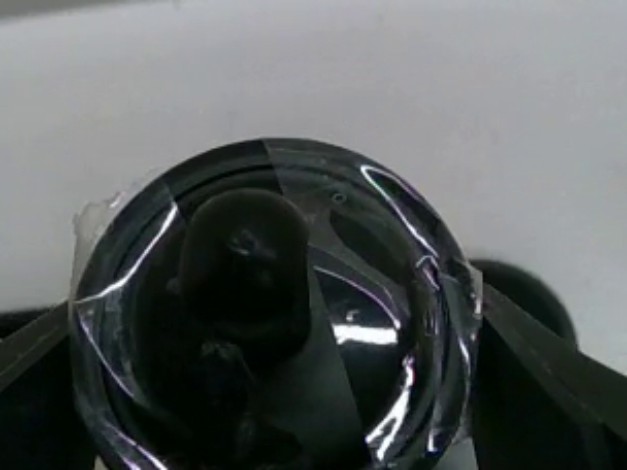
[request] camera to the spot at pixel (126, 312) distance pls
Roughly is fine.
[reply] roughly 12 cm
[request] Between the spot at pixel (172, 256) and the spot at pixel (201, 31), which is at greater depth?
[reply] the spot at pixel (201, 31)
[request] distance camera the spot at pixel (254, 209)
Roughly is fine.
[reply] roughly 11 cm
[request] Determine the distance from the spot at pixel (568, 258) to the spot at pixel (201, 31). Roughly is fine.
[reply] roughly 23 cm
